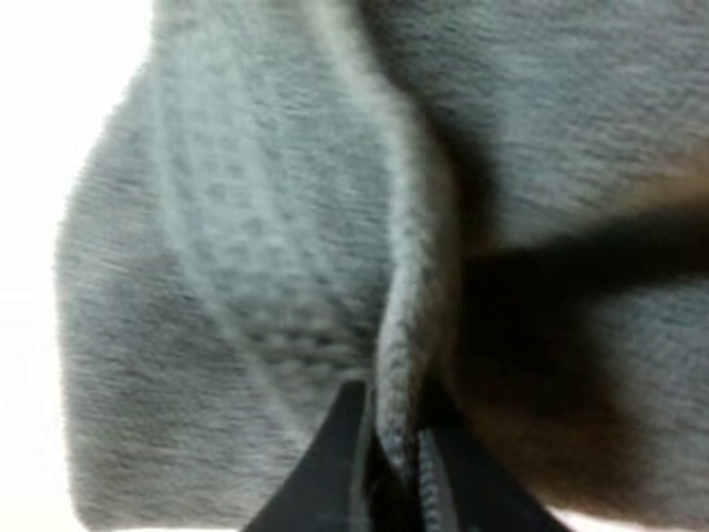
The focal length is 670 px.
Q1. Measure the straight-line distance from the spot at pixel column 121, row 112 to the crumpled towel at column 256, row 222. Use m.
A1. ~0.042 m

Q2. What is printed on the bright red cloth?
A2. The cloth is grey, not red, and no print is discernible on it.

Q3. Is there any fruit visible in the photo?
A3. No, there is no fruit visible.

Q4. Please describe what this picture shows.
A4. The picture shows a blurry close-up of a folded, grey towel-like cloth against a bright white background, with the dark tips of a gripper at the bottom edge.

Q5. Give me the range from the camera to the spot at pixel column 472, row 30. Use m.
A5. About 0.121 m.

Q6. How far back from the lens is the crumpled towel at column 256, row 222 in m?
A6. Estimated at 0.144 m.

